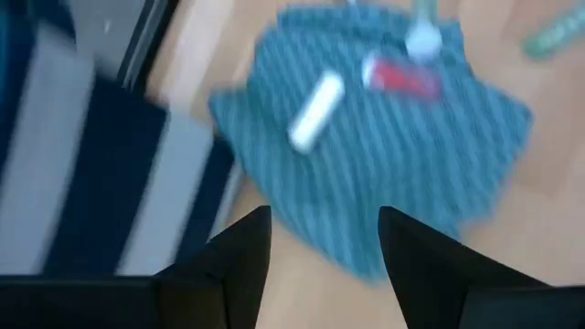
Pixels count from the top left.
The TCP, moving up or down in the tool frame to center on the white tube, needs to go 0.2 inches up.
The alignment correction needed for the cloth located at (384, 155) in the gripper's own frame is 3.1 inches right and 1.3 inches down.
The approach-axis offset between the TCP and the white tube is 8.3 inches.
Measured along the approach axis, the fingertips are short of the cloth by 7.2 inches.
